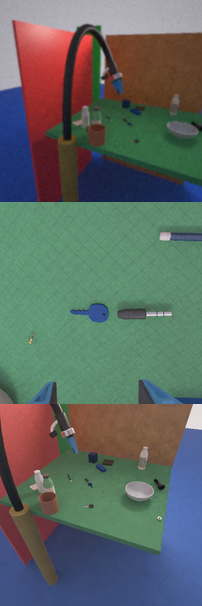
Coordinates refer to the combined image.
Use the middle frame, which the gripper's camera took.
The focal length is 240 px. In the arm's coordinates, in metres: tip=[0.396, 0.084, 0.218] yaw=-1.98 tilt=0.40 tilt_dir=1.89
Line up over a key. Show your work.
Key: at (94, 312)
Where the gripper would land: (130, 275)
Offset right in the picture ≈ -0.042 m
Offset up in the picture ≈ -0.054 m
Picture right, in the arm's axes = (cos(yaw), sin(yaw)) = (cos(-1.98), sin(-1.98)) = (-0.398, -0.917)
Picture up, in the arm's axes = (-sin(yaw), cos(yaw)) = (0.917, -0.398)
Move = offset right × picture right + offset up × picture up = -0.042 × (-0.398, -0.917) + (-0.054) × (0.917, -0.398) = (-0.033, 0.060) m
Target = tip + move = (0.396, 0.084) + (-0.033, 0.060) = (0.363, 0.144) m
Distance to move = √((-0.033)² + 0.060²) = 0.068 m
Already lined up (within 0.02 m)? 0.068 ≥ 0.02, so no
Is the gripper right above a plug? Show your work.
Plug: at (141, 313)
Where the gripper would land: (130, 275)
Offset right in the picture ≈ 0.016 m
Offset up in the picture ≈ -0.043 m
Picture right, in the arm's axes = (cos(yaw), sin(yaw)) = (cos(-1.98), sin(-1.98)) = (-0.398, -0.917)
Picture up, in the arm's axes = (-sin(yaw), cos(yaw)) = (0.917, -0.398)
Move = offset right × picture right + offset up × picture up = 0.016 × (-0.398, -0.917) + (-0.043) × (0.917, -0.398) = (-0.046, 0.002) m
Target = tip + move = (0.396, 0.084) + (-0.046, 0.002) = (0.350, 0.086) m
Distance to move = √((-0.046)² + 0.002²) = 0.046 m
Lined up (within 0.02 m)? 0.046 ≥ 0.02, so no
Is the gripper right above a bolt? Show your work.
Bolt: at (31, 338)
Where the gripper would land: (130, 275)
Offset right in the picture ≈ -0.139 m
Offset up in the picture ≈ -0.110 m
Picture right, in the arm's axes = (cos(yaw), sin(yaw)) = (cos(-1.98), sin(-1.98)) = (-0.398, -0.917)
Picture up, in the arm's axes = (-sin(yaw), cos(yaw)) = (0.917, -0.398)
Move = offset right × picture right + offset up × picture up = -0.139 × (-0.398, -0.917) + (-0.110) × (0.917, -0.398) = (-0.046, 0.171) m
Target = tip + move = (0.396, 0.084) + (-0.046, 0.171) = (0.350, 0.255) m
Distance to move = √((-0.046)² + 0.171²) = 0.177 m
Lined up (within 0.02 m)? 0.177 ≥ 0.02, so no
